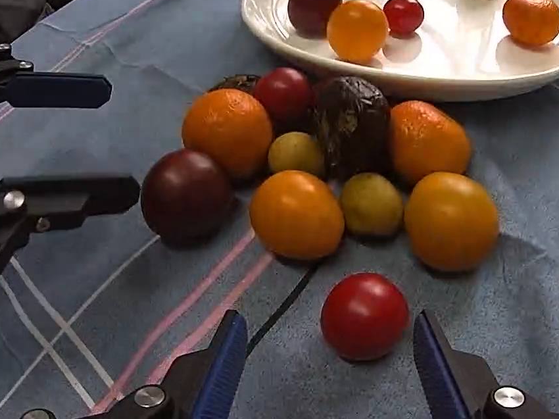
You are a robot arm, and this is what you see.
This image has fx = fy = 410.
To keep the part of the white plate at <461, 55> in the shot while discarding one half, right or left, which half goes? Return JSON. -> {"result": "left"}
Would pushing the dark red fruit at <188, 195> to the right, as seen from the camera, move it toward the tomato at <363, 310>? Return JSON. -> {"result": "yes"}
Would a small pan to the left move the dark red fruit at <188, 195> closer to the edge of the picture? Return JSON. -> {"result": "no"}
